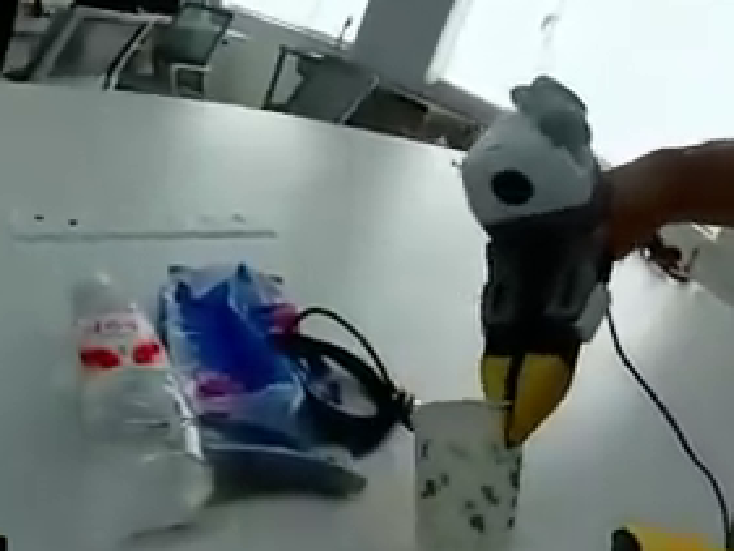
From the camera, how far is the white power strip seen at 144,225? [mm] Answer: 519 mm, roughly.
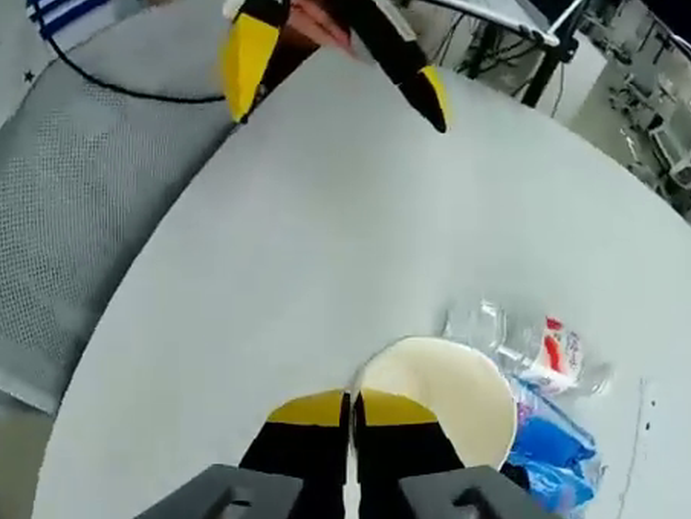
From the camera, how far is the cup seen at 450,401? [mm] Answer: 115 mm, roughly.
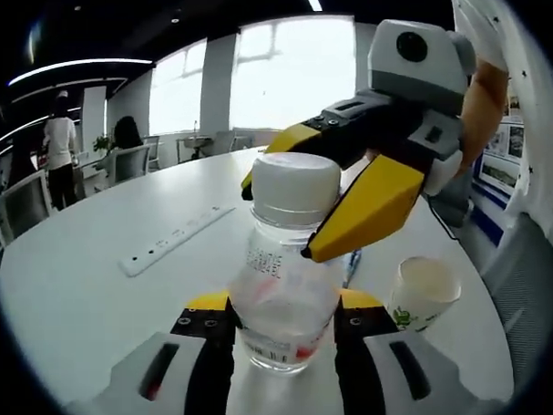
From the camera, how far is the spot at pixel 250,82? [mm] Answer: 2373 mm, roughly.
